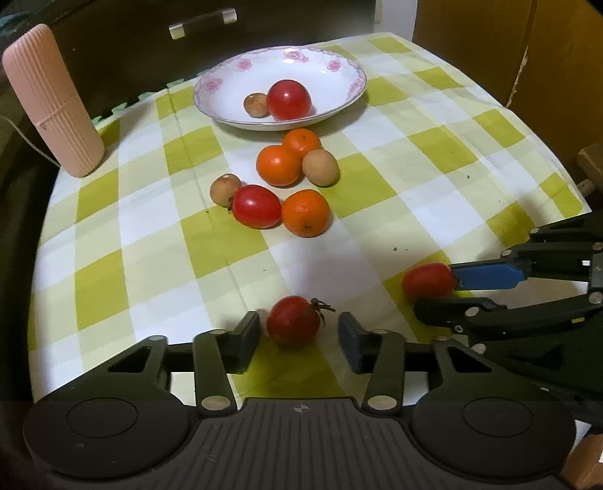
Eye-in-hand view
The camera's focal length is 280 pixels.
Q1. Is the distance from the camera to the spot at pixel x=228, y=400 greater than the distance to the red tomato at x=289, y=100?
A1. no

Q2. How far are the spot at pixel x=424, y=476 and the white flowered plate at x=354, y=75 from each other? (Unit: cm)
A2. Just about 32.2 cm.

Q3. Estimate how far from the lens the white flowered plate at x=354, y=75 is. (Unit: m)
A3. About 0.255 m from the camera.

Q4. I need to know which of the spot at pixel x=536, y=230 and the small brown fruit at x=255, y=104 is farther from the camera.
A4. I think the small brown fruit at x=255, y=104.

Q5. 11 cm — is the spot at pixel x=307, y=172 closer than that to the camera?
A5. no

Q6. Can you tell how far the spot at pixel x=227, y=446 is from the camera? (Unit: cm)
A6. It's 4.6 cm away.

